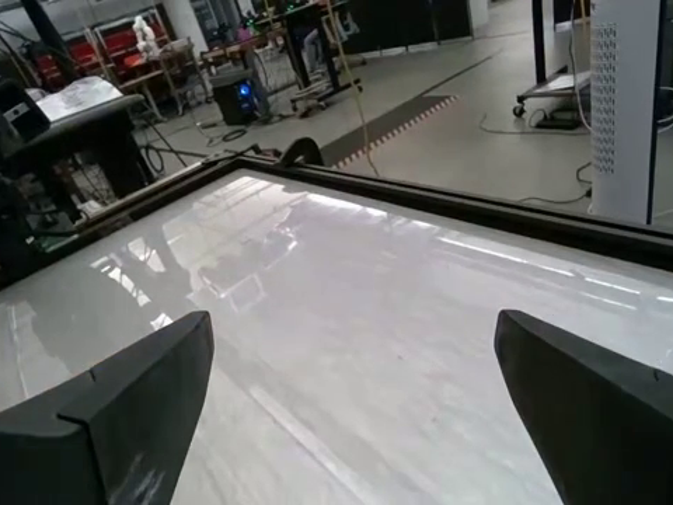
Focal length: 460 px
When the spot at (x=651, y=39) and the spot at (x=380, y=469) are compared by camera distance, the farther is the spot at (x=651, y=39).
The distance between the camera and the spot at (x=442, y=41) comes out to 5.19 m.
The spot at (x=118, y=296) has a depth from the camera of 0.51 m.
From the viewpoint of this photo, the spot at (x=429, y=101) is 3.83 m away.
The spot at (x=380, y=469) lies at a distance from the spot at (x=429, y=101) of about 3.91 m.
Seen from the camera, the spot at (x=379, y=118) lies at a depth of 3.82 m.
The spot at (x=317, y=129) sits 3.88 m from the camera.
